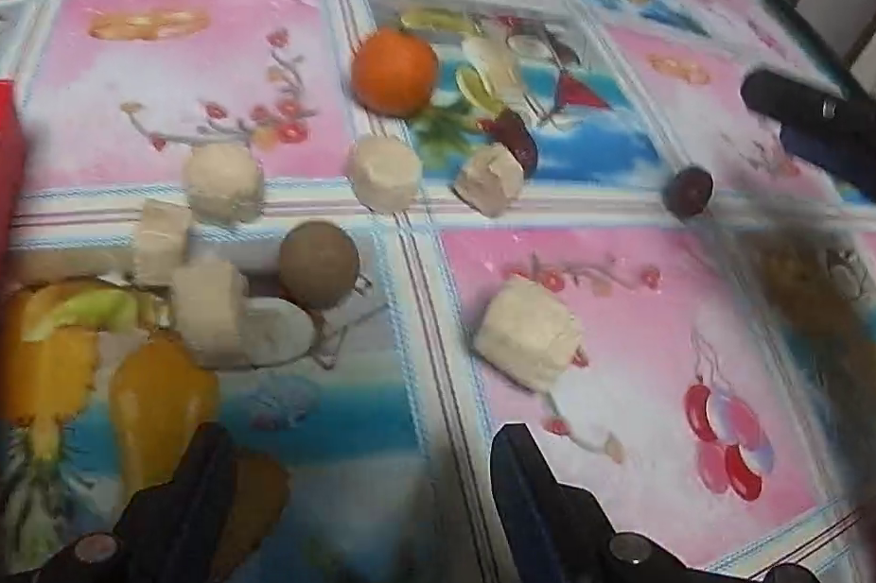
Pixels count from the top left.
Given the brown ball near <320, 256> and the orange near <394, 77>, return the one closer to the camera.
the brown ball
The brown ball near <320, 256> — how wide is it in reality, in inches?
about 0.9 inches
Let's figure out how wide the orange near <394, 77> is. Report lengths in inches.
about 1.2 inches
